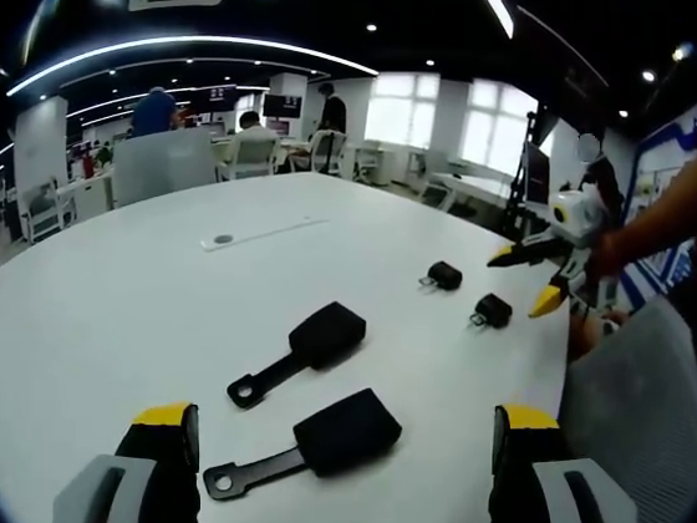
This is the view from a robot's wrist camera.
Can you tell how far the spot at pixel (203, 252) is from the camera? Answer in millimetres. 433 mm
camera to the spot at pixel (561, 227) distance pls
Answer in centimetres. 26.2 cm
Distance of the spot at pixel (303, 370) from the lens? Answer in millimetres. 243 mm
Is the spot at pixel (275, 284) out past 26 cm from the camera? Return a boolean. True
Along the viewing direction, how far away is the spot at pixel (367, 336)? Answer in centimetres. 29.7 cm
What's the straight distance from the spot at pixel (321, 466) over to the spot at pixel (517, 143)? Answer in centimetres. 458.7 cm
